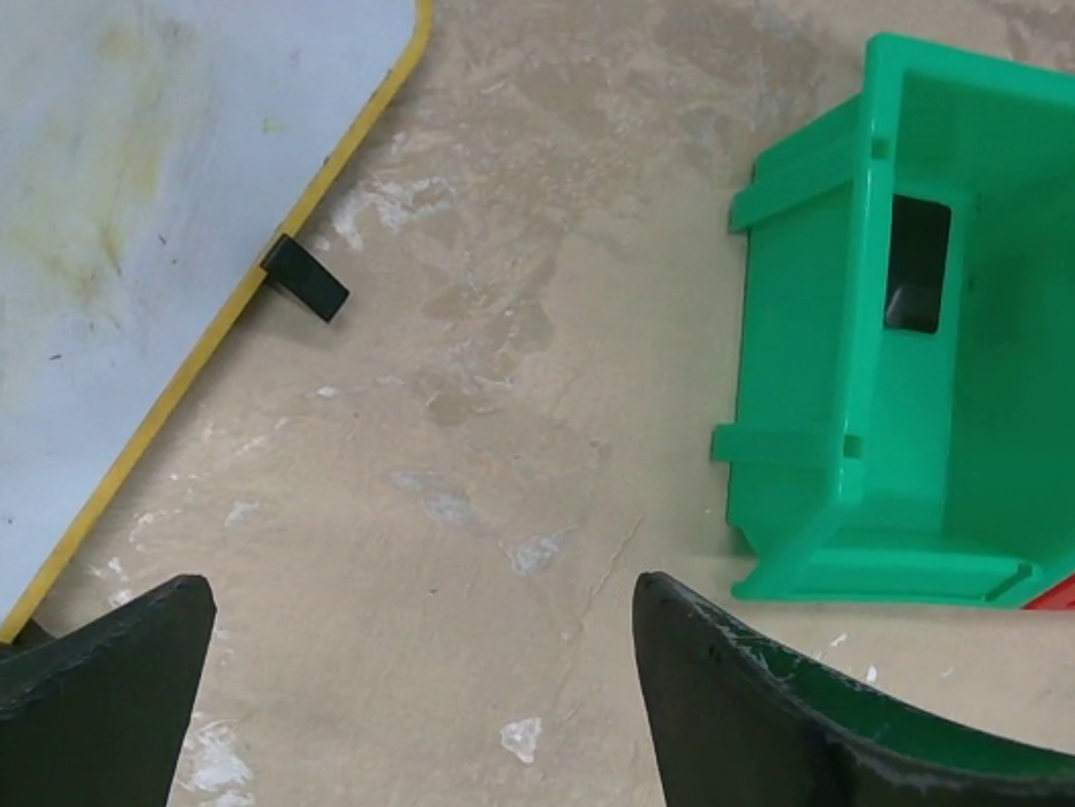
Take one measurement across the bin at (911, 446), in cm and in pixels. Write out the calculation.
Actual size ≈ 18.7 cm
Edges: (908, 39), (908, 598)
Size in pixels = 598 - 39 = 559 px
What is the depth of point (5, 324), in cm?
20.8
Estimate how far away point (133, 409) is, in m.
0.238
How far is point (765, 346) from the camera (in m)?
0.293
